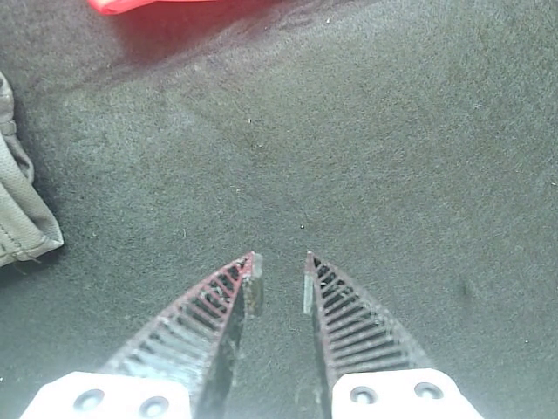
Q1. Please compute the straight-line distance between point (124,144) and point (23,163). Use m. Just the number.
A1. 0.051

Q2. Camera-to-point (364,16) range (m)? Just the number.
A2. 0.216

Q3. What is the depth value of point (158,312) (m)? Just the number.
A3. 0.207

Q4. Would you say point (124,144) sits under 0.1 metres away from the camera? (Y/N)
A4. N

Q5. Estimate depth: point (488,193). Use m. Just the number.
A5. 0.220

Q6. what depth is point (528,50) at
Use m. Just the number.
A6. 0.222

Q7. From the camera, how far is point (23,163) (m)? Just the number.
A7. 0.201

